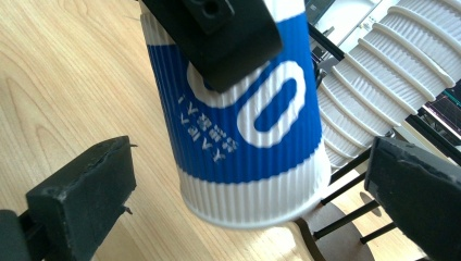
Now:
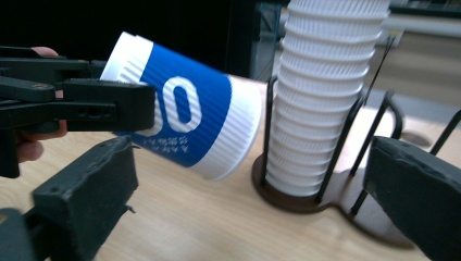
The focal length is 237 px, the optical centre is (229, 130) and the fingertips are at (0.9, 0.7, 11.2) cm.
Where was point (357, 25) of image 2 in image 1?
[455, 59]
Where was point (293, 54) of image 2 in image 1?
[370, 53]
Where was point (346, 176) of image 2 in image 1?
[318, 202]
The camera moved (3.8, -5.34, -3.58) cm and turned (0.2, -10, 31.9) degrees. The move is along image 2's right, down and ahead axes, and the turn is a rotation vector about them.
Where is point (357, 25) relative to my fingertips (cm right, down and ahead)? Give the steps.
Match in image 1: (455, 59)
Lens distortion: small
Corrected for the turn = (455, 59) rotated by (-0.2, 10, -31.9) degrees = (455, -95)
Shift in y = -95 − 25 = -120 px
Pixels from centre = -95 − 130 = -225 px
Depth = (focal length × move down − pixels from centre × move ahead) ÷ shift = (237 × (-5.34) − (-225) × (-3.58)) ÷ (-120) = (-1265.58 − 805.5) ÷ (-120) = -2071.08 ÷ (-120) = 17.3 cm
Right of the camera = (x − centre x) × depth ÷ focal length = (357 − 229) × 17.3 ÷ 237 = 9.3 cm
Down from the camera = (y − centre y) × depth ÷ focal length = (25 − 130) × 17.3 ÷ 237 = -7.7 cm
From the fingertips = (right, down, depth) − fingertips = (9.3, -7.7, 17.3) − (0.9, 0.7, 11.2) = (8.4, -8.4, 6.1) cm
Between the fingers? no
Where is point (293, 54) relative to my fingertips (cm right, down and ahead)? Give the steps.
Match in image 1: (370, 53)
Lens distortion: small
Corrected for the turn = (370, 53) rotated by (-0.2, 10, -31.9) degrees = (358, -36)
Shift in y = -36 − 54 = -90 px
Pixels from centre = -36 − 130 = -166 px
Depth = (focal length × move down − pixels from centre × move ahead) ÷ shift = (237 × (-5.34) − (-166) × (-3.58)) ÷ (-90) = (-1265.58 − 594.28) ÷ (-90) = -1859.86 ÷ (-90) = 20.7 cm
Right of the camera = (x − centre x) × depth ÷ focal length = (293 − 229) × 20.7 ÷ 237 = 5.6 cm
Down from the camera = (y − centre y) × depth ÷ focal length = (54 − 130) × 20.7 ÷ 237 = -6.6 cm
From the fingertips = (right, down, depth) − fingertips = (5.6, -6.6, 20.7) − (0.9, 0.7, 11.2) = (4.7, -7.3, 9.5) cm
Between the fingers? no
